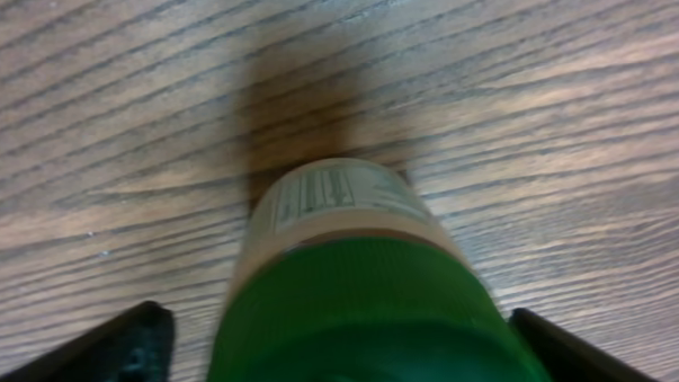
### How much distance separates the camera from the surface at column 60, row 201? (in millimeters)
130 millimeters.

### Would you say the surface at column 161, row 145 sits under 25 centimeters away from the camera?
Yes.

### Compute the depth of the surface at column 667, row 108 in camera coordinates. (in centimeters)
13.3 centimeters.

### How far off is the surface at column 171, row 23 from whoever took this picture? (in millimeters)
112 millimeters.

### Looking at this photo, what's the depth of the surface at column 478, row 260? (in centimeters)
15.0 centimeters.

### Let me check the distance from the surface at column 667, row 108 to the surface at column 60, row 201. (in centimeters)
22.2 centimeters.

